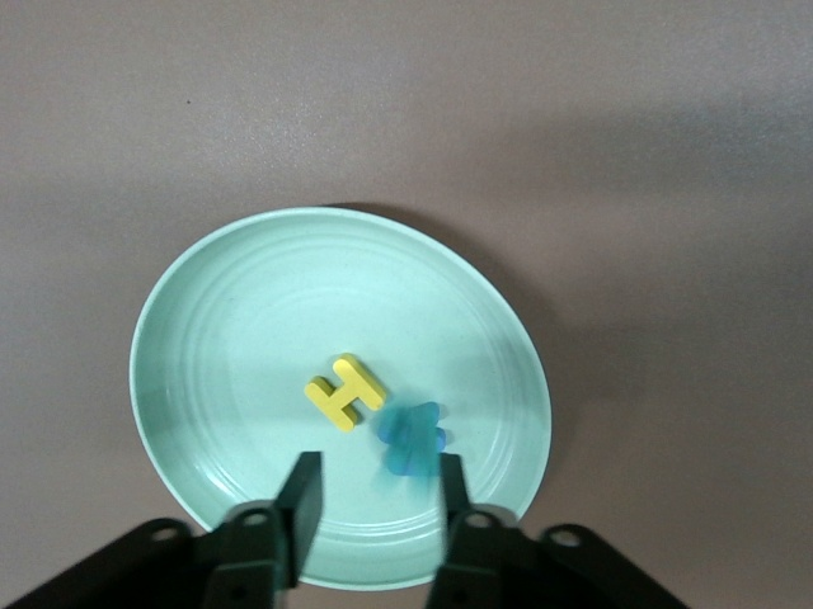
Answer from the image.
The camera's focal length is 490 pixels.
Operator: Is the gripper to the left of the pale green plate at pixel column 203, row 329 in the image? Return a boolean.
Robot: False
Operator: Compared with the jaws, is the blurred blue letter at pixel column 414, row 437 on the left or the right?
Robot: right
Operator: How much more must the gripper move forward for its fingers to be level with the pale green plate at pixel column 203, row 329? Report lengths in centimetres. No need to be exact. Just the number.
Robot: 8
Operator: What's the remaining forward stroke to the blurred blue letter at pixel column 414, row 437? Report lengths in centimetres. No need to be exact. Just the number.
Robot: 8
